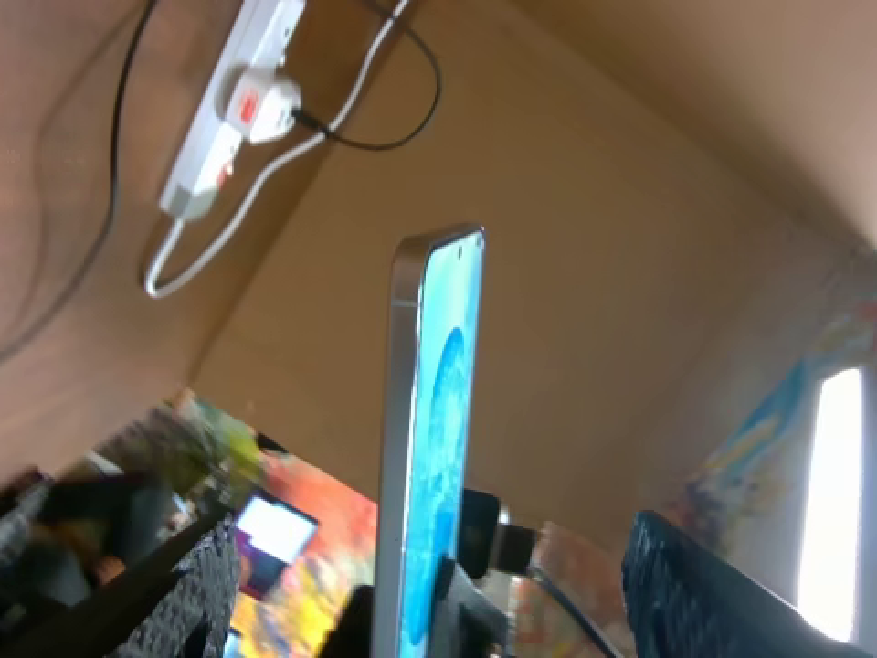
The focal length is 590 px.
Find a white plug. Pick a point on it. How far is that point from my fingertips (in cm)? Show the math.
Where the fingertips would meet: pixel (430, 540), depth ≈ 9.5 cm
White plug: pixel (265, 94), depth ≈ 43.6 cm
Forward = object depth - fingertip depth = 43.6 - 9.5 = 34.1 cm
Right of the fingertips ≈ -12.5 cm
Down from the fingertips ≈ -20.9 cm
Total distance = sqrt(forward^2 + right^2 + down^2) = sqrt(34.1^2 + (-12.5)^2 + (-20.9)^2) = 41.9 cm
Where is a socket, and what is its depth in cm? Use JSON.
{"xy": [262, 28], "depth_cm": 42.6}
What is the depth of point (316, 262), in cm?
92.4
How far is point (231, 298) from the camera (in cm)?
91.1
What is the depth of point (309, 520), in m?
2.615
